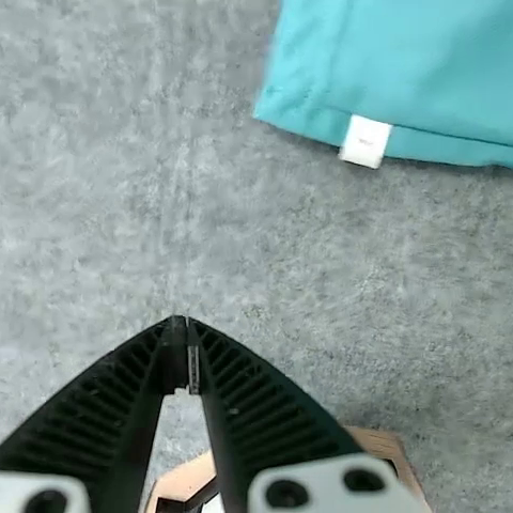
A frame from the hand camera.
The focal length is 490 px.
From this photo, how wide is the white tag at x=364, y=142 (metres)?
~0.015 m
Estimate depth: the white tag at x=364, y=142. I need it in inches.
~7.1 in
